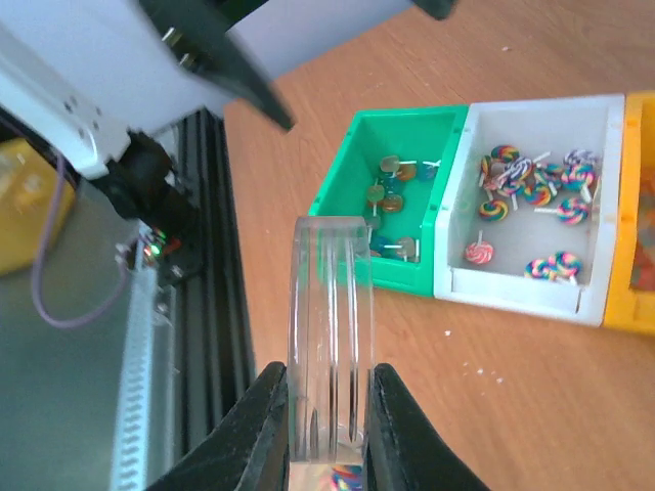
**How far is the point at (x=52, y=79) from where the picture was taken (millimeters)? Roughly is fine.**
392

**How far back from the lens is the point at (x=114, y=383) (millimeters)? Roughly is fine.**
466

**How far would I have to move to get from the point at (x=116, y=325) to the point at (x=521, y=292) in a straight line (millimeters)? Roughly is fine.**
480

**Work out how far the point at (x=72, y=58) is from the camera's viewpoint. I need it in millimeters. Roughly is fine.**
663

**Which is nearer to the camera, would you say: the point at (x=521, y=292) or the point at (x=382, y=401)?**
point at (x=382, y=401)

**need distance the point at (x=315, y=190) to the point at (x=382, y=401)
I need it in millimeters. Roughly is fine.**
447

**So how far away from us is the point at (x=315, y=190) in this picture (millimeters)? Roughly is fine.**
511

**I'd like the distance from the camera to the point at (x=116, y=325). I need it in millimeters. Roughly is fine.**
519

